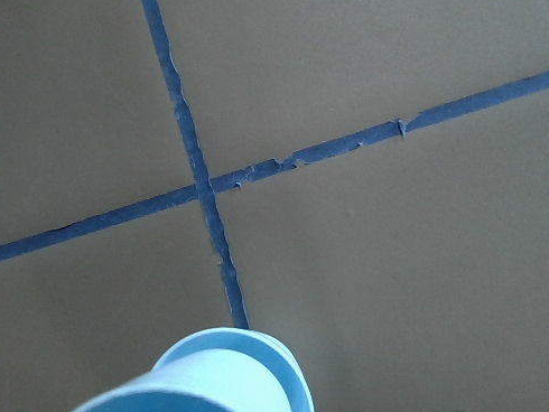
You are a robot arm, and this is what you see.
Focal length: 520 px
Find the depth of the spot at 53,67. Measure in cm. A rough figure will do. 34 centimetres
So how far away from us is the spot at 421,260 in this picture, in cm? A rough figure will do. 30 centimetres
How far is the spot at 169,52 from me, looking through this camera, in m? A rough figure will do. 0.34 metres
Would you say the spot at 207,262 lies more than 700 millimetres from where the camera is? no
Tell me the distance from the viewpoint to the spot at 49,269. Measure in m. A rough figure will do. 0.33 metres
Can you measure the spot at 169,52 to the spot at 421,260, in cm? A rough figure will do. 20 centimetres
